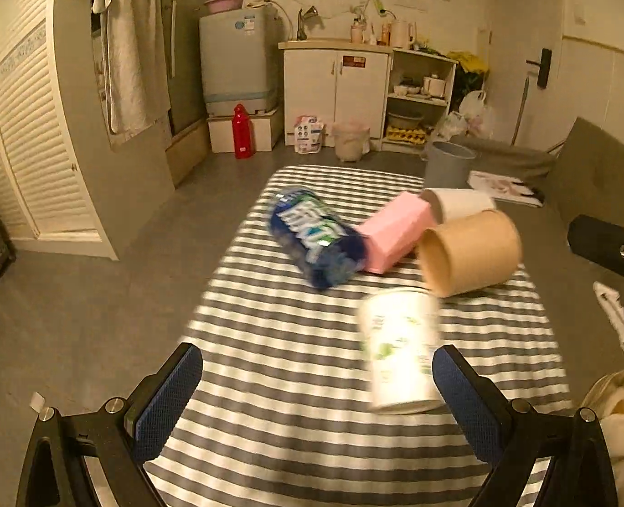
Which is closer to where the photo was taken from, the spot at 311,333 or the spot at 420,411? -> spot at 420,411
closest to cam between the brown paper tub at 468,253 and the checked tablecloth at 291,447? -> checked tablecloth
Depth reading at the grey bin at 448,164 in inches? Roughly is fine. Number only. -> 14
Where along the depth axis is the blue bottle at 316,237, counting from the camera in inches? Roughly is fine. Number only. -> 10
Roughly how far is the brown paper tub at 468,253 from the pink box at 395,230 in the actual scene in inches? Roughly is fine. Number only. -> 3
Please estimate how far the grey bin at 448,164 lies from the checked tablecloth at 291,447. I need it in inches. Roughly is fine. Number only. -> 15
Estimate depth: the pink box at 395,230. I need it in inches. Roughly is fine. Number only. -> 11
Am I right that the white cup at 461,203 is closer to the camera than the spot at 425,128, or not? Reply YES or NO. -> YES
